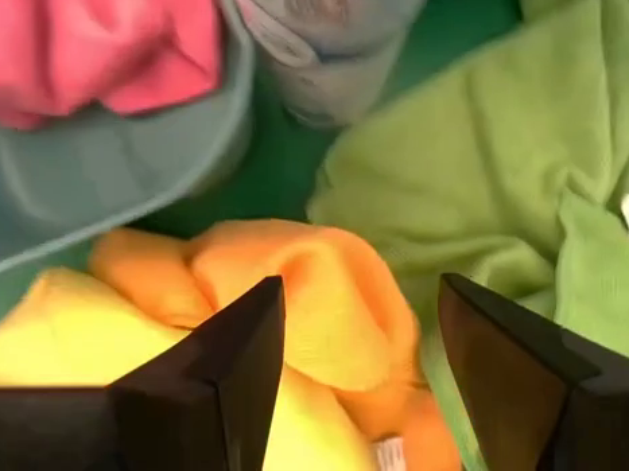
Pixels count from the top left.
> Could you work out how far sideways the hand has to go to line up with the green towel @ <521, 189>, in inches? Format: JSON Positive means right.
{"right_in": 4.1}
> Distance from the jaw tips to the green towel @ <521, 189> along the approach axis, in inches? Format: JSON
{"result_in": 5.5}
